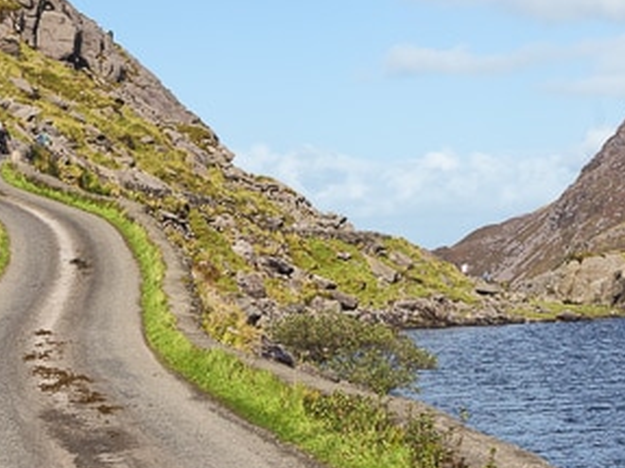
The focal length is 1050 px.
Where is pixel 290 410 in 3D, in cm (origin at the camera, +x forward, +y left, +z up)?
(2245, 47, -378)

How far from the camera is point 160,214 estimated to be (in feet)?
232

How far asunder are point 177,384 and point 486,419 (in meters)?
25.2

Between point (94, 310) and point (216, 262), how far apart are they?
35649 mm

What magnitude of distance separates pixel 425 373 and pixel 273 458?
47.8 meters

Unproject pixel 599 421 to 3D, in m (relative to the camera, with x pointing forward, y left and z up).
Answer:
(46.16, -12.57, -8.21)

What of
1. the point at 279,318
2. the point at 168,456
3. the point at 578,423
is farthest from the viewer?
the point at 279,318

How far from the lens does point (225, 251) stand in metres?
78.3

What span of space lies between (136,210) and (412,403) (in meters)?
43.9

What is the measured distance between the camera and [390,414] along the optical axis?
20421 millimetres

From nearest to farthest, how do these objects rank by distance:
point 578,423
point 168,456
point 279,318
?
point 168,456, point 578,423, point 279,318

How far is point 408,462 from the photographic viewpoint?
1748cm

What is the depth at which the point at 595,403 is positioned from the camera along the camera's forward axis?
168 ft

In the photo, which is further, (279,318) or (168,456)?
(279,318)

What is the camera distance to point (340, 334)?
62.7m

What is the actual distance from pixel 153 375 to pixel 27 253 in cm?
2359

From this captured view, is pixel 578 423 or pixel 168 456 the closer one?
pixel 168 456

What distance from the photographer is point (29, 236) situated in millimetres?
53325

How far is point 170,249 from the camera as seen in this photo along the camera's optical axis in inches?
2031

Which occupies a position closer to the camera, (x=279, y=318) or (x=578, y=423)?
(x=578, y=423)

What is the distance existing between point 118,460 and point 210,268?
4002 centimetres

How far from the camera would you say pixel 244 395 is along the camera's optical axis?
24546mm

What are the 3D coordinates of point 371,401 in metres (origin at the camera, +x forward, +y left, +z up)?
(21.53, -1.20, -3.44)
